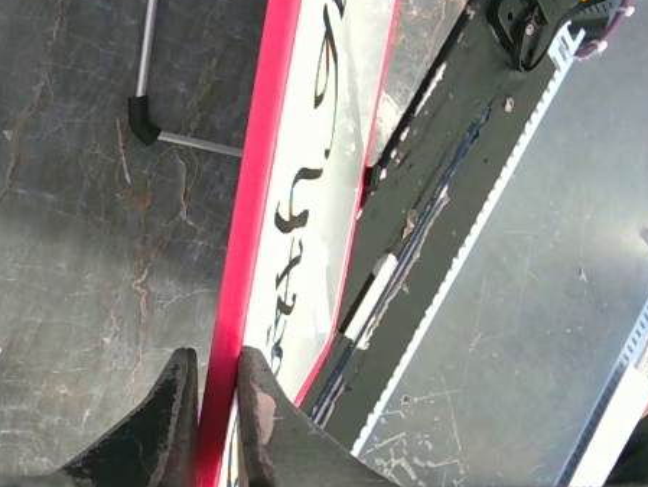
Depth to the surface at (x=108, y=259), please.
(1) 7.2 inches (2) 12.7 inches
(2) 12.7 inches
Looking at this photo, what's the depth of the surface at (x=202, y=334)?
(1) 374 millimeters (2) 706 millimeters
(1) 374 millimeters
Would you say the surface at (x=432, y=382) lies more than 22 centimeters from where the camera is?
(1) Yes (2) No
(1) Yes
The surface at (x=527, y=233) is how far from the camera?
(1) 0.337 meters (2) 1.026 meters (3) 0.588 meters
(3) 0.588 meters
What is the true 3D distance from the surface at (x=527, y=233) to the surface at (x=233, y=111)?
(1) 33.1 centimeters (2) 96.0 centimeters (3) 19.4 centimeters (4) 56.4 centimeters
(1) 33.1 centimeters
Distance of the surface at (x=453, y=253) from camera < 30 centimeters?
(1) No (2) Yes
(1) No
